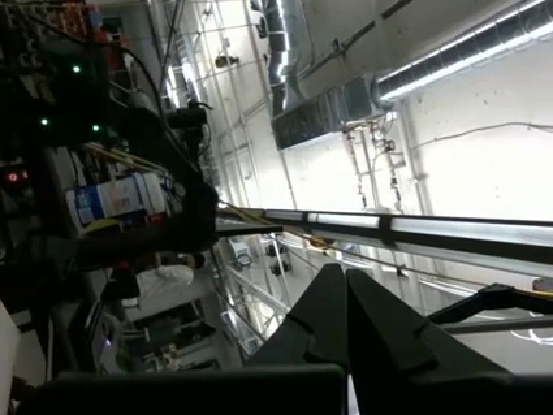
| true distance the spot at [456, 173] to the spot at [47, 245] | 2.36 m. |
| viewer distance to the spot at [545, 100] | 1.90 m. |
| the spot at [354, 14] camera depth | 3.04 m. |
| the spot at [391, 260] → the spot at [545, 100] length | 1.67 m. |
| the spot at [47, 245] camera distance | 0.72 m. |
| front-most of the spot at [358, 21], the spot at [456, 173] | The spot at [456, 173]. |
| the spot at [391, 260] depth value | 3.23 m. |
